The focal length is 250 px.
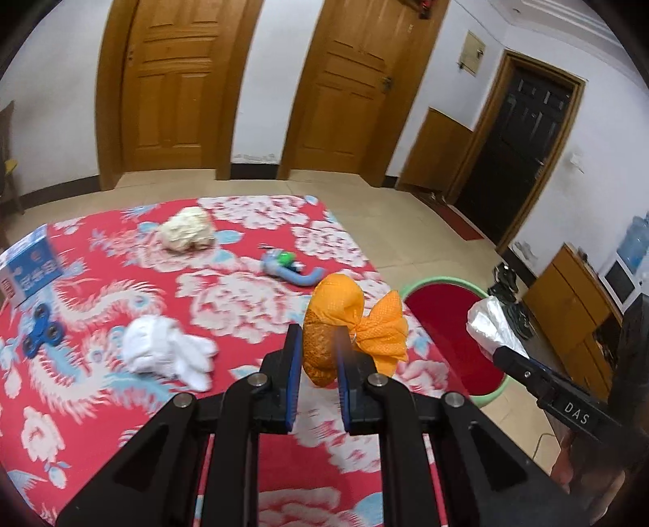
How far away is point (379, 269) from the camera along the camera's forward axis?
1.279 metres

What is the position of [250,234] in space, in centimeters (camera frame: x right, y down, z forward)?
(-10.1, -4.8, 34.3)

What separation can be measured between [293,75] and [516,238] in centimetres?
226.8

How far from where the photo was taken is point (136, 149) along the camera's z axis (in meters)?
1.320

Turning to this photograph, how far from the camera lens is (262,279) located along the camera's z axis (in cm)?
28.8

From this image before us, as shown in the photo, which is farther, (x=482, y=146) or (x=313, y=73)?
(x=482, y=146)

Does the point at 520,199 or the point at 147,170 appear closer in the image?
the point at 147,170

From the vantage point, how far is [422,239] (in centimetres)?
166.4

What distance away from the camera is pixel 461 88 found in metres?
1.603

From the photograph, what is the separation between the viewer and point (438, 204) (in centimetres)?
235.4

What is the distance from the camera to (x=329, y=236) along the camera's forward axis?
0.388 metres

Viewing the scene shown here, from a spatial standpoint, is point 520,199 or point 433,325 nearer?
point 433,325

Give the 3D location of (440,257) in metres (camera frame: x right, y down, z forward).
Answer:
(0.802, -0.072, 1.551)

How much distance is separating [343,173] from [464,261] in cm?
131.2

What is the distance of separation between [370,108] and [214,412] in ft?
7.576

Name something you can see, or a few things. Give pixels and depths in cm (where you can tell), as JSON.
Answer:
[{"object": "orange mesh bag", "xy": [347, 321]}, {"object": "bin", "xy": [446, 333], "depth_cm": 48.5}, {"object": "milk carton", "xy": [29, 271]}, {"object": "crumpled paper ball", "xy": [187, 230], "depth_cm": 26.4}, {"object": "blue fidget spinner", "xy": [41, 333]}, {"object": "blue toy", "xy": [288, 267], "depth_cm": 29.3}]

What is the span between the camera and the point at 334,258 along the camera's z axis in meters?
0.349

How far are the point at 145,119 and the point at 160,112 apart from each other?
0.130m
